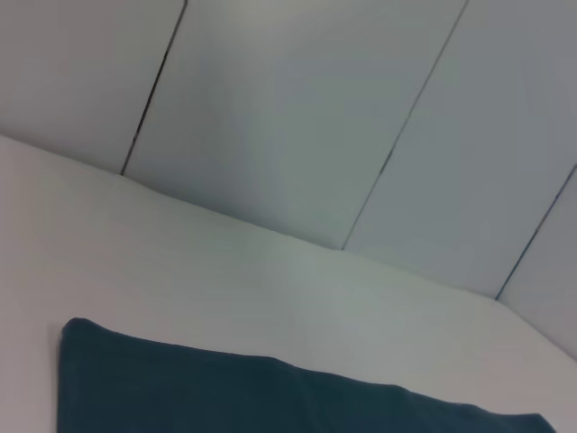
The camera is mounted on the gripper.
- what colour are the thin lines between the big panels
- Dark, nearly black
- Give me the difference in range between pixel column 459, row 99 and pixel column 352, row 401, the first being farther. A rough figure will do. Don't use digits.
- Forty-three centimetres.
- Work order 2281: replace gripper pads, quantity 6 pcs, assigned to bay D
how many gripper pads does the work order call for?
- 6 pcs
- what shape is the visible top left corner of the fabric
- A slightly rounded corner
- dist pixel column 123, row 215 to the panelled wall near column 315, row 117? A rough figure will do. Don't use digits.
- Thirty-four centimetres.
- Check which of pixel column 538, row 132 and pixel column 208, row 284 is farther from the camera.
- Pixel column 538, row 132.
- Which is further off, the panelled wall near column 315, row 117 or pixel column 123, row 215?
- The panelled wall near column 315, row 117.
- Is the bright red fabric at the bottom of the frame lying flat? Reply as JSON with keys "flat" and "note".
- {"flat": null, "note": "There's no bright red fabric at the bottom; the fabric there is dark teal."}
